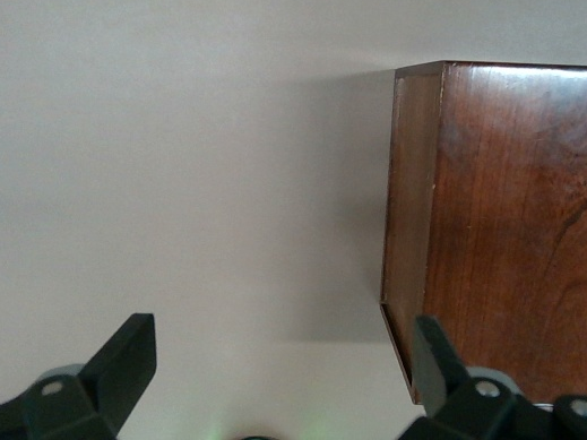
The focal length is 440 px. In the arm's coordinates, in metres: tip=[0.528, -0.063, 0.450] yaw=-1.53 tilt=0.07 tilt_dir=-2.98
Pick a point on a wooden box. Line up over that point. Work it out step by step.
Wooden box: pixel (527, 224)
Where the gripper would land: (301, 166)
Gap right in the picture ~ 0.219 m
Gap up in the picture ~ -0.030 m
Picture right, in the arm's axes = (cos(yaw), sin(yaw)) = (cos(-1.53), sin(-1.53)) = (0.041, -0.999)
Picture up, in the arm's axes = (-sin(yaw), cos(yaw)) = (0.999, 0.041)
Move = gap right * picture right + gap up * picture up = 0.219 * (0.041, -0.999) + (-0.030) * (0.999, 0.041) = (-0.021, -0.220) m
Target = tip + move = (0.528, -0.063) + (-0.021, -0.220) = (0.507, -0.283) m
Distance to move = sqrt((-0.021)**2 + (-0.220)**2) = 0.221 m
Already lined up (within 0.02 m)? 0.221 >= 0.02, so no
